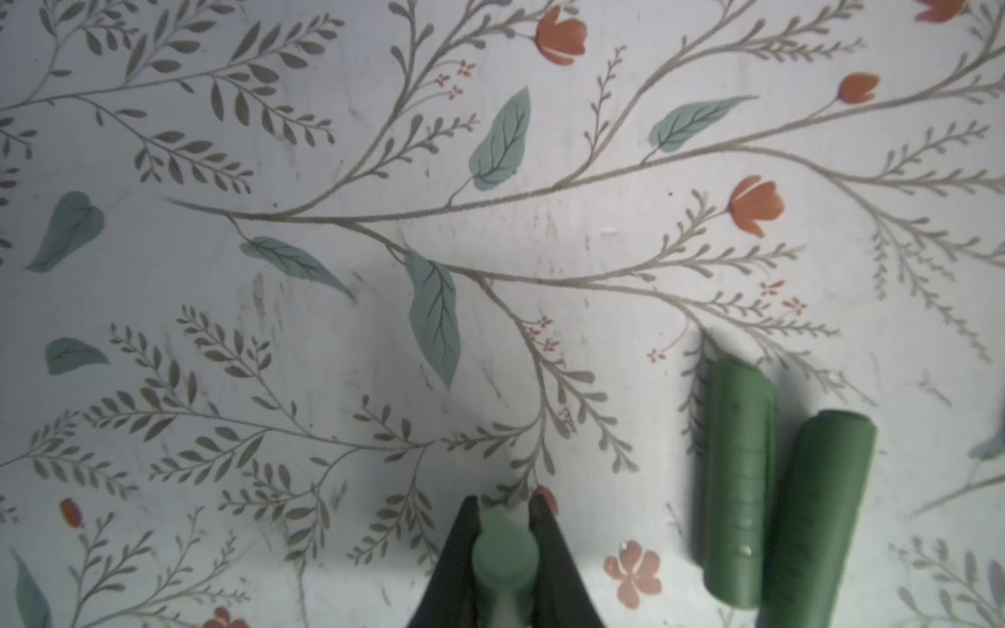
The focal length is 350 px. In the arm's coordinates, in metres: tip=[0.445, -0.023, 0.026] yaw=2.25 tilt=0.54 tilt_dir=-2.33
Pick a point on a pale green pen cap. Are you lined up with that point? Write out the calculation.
Pale green pen cap: at (504, 552)
Where the gripper would land: (502, 513)
Gap right in the image ~ 0.003 m
Gap up in the image ~ 0.002 m
Image right, in the arm's axes = (cos(yaw), sin(yaw)) = (cos(2.25), sin(2.25)) = (-0.628, 0.778)
Image up, in the arm's axes = (-sin(yaw), cos(yaw)) = (-0.778, -0.628)
Move = gap right * image right + gap up * image up = 0.003 * (-0.628, 0.778) + 0.002 * (-0.778, -0.628) = (-0.003, 0.001) m
New position = tip + move = (0.445, -0.023) + (-0.003, 0.001) = (0.442, -0.022) m
Length of the move = sqrt((-0.003)**2 + 0.001**2) = 0.003 m
Lined up (within 0.02 m)? 0.003 < 0.02, so yes
